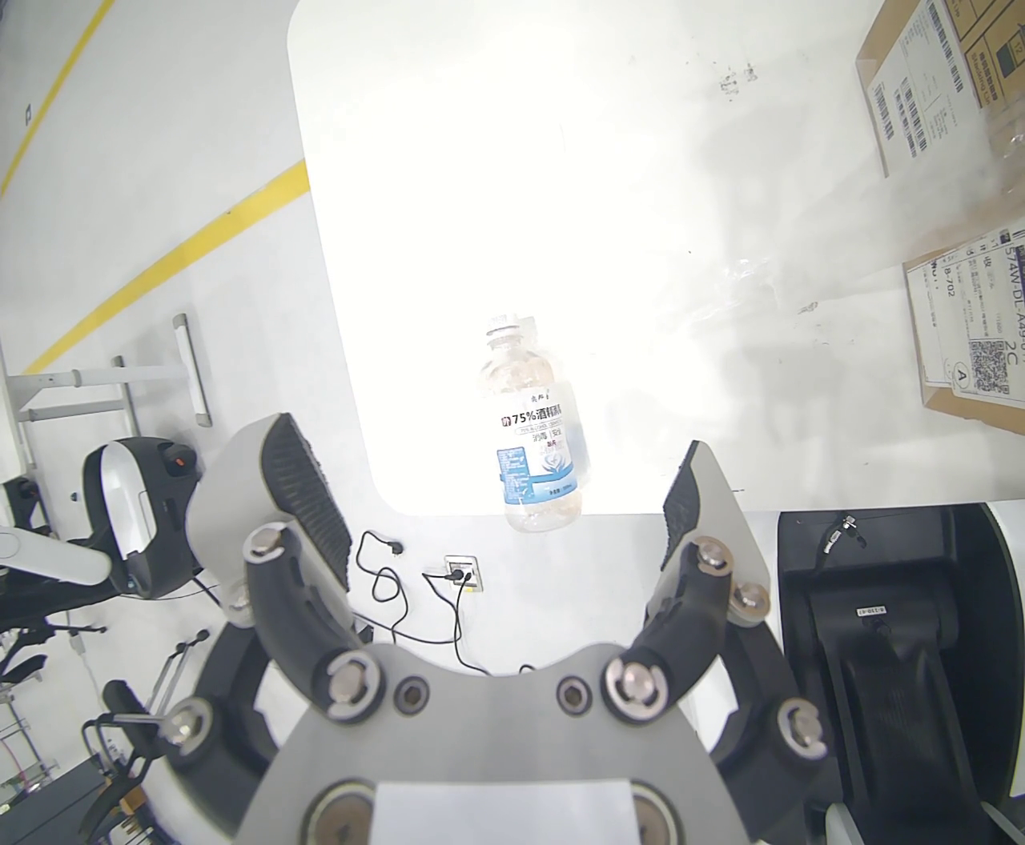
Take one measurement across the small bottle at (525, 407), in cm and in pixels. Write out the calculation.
Physical size ≈ 17.6 cm
Edges: (508, 314), (548, 529)
Apparent size = √((548 − 508)² + (529 − 314)²) = 219 px
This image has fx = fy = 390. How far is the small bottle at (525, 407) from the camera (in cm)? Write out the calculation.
Depth = focal length × physical size ÷ apparent size = 390 × 17.6 ÷ 219 = 31.3 cm
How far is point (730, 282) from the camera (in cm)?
27.4
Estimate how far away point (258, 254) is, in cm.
132.3
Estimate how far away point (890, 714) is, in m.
0.470
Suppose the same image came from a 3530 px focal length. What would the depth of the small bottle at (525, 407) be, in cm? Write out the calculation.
Depth = focal length × physical size ÷ apparent size = 3530 × 17.6 ÷ 219 = 283.7 cm
